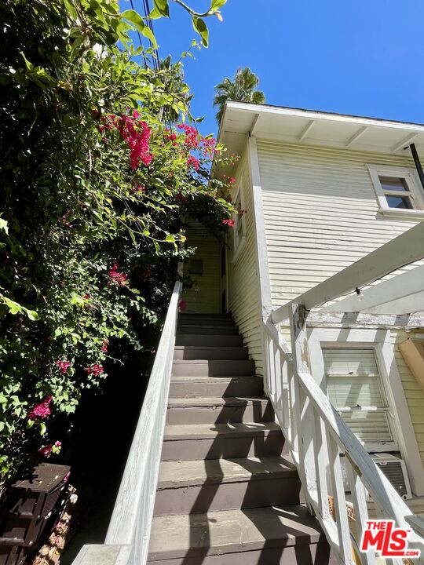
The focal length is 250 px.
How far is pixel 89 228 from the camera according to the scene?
2.16 m

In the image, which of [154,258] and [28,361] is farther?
[154,258]

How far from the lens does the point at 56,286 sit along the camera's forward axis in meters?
2.15

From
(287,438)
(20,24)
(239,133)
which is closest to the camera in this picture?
(20,24)

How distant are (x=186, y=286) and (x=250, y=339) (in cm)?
162

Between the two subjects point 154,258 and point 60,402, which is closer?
point 60,402

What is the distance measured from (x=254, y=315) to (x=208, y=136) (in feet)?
8.37

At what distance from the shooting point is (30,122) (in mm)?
1386

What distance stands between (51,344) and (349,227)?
4.58 m

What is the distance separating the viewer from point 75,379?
3.13 meters

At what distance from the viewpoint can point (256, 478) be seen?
206 centimetres

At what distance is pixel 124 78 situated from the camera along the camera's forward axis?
1.37m

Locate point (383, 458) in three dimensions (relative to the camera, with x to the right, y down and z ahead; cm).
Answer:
(202, 208, 291)

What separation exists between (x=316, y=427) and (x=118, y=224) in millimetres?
3088

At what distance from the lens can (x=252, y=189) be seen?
4.15 meters

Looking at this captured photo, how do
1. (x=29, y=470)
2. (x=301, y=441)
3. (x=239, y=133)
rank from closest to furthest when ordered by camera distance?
(x=301, y=441) < (x=29, y=470) < (x=239, y=133)

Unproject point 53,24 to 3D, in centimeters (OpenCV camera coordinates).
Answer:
(-73, -118, 112)

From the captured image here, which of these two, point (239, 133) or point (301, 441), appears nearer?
point (301, 441)

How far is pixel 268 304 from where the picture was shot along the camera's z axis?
341 centimetres

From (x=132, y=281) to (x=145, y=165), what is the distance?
208 cm

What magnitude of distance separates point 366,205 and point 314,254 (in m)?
1.50

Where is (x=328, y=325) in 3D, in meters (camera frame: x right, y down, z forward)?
(1.31, 0.48, 2.76)

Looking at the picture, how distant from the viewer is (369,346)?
3.49 m
